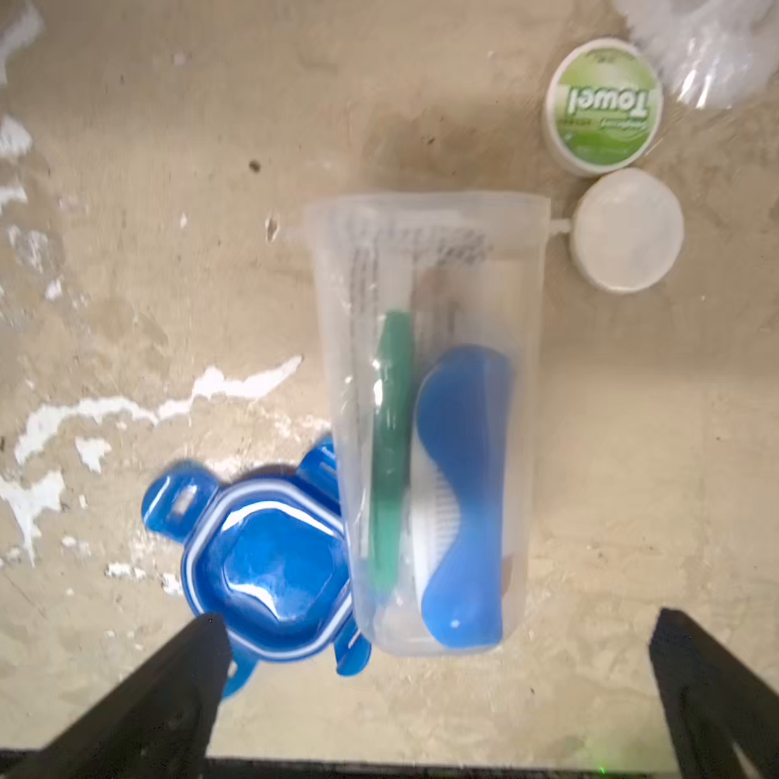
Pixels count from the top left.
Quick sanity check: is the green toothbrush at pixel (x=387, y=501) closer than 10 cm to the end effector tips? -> Yes
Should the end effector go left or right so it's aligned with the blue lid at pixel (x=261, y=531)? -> Left, judging by the image.
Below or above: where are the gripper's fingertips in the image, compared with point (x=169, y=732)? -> The gripper's fingertips appear above point (x=169, y=732) in the image.
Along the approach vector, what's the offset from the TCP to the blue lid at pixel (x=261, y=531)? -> Around 3.7 in forward.
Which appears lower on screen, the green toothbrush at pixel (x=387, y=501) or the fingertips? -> The fingertips are lower in the camera image.
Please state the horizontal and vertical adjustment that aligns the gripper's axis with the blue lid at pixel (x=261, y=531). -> You'd move 3.4 in left and 2.4 in down.
